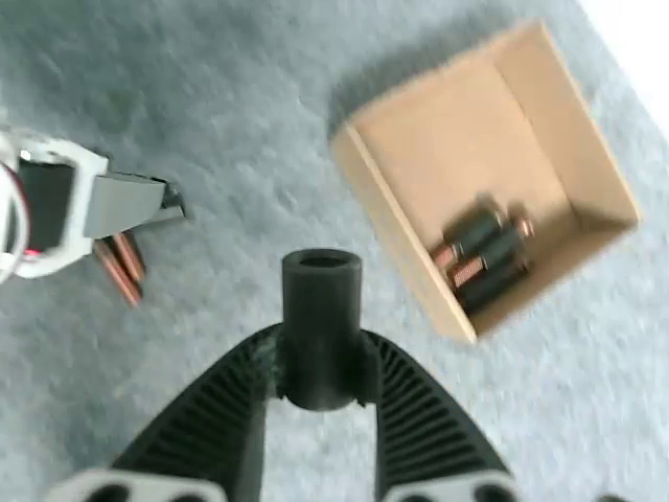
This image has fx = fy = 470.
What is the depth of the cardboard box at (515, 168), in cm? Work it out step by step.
Actual span ≈ 15.5 cm
Opposite edges: (383, 242), (594, 125)
Span in the image = sqrt((594 - 383)^2 + (242 - 125)^2) = 241 px
Depth = focal length * actual span / span in the image = 470 * 15.5 / 241 = 30.2 cm
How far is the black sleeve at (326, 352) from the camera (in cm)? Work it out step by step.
Actual span ≈ 4.0 cm
Opposite edges: (326, 248), (326, 410)
Span in the image = 410 - 248 = 162 px
Depth = focal length * actual span / span in the image = 470 * 4.0 / 162 = 11.6 cm
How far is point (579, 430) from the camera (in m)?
0.352
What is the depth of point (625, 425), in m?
0.363
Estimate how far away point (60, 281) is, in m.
0.271
